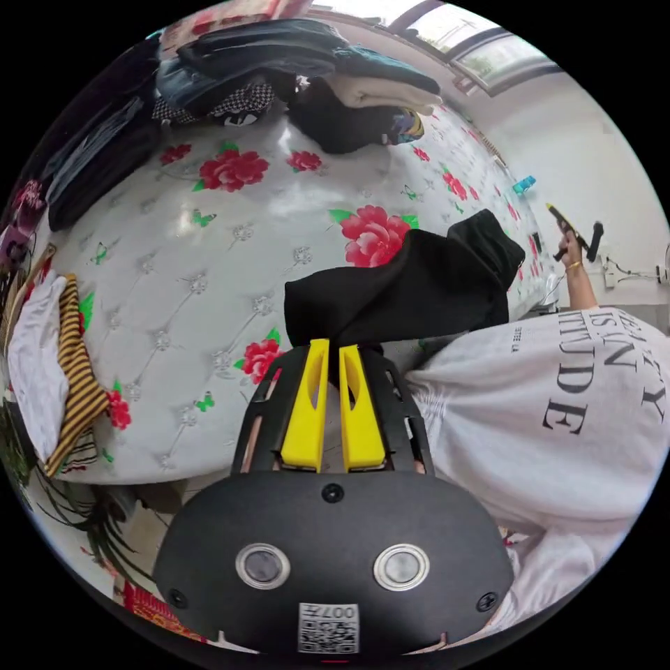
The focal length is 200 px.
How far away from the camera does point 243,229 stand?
0.971 feet

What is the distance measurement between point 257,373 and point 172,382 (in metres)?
0.15

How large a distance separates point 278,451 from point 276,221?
0.37 m

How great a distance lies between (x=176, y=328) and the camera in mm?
261

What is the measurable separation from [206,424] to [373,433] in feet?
1.09

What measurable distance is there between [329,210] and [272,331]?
0.887ft

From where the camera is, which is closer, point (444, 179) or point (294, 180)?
point (294, 180)

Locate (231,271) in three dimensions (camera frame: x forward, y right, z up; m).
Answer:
(0.293, -0.179, 0.116)

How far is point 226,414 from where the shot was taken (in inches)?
11.34

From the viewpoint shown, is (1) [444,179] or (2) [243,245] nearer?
(2) [243,245]

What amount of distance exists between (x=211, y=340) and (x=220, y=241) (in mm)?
173

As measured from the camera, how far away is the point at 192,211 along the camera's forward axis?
0.845 feet

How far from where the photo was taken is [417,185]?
44.6 cm

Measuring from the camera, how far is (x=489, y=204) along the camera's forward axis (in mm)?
644

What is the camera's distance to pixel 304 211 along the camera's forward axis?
334 mm

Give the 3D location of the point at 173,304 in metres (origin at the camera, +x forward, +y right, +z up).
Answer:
(0.258, -0.274, 0.058)

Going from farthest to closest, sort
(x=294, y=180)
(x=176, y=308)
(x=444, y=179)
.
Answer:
(x=444, y=179), (x=294, y=180), (x=176, y=308)

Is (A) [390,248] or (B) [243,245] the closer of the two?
(B) [243,245]

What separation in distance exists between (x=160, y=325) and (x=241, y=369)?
163mm

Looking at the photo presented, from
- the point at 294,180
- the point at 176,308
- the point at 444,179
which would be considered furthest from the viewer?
the point at 444,179

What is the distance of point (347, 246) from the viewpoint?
0.37m

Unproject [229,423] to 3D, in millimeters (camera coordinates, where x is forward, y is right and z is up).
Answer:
(288, -183, -144)

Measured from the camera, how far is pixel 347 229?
36.6 centimetres
